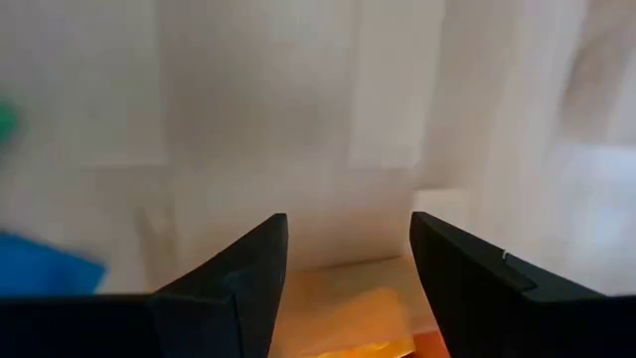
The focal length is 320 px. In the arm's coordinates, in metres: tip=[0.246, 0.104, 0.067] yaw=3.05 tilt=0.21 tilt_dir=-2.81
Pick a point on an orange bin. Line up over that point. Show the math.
Orange bin: at (347, 308)
Spot straight below the gripper: (310, 175)
Offset right in the picture ≈ 0.013 m
Offset up in the picture ≈ -0.063 m
Picture right, in the arm's axes = (cos(yaw), sin(yaw)) = (cos(3.05), sin(3.05)) = (-0.996, 0.091)
Picture up, in the arm's axes = (-sin(yaw), cos(yaw)) = (-0.091, -0.996)
Move = offset right · picture right + offset up · picture up = 0.013 · (-0.996, 0.091) + (-0.063) · (-0.091, -0.996) = (-0.007, 0.064) m
New position = tip + move = (0.246, 0.104) + (-0.007, 0.064) = (0.239, 0.168) m
Distance to move = √((-0.007)² + 0.064²) = 0.064 m
Lined up before the move (within 0.02 m)? 0.064 ≥ 0.02, so no
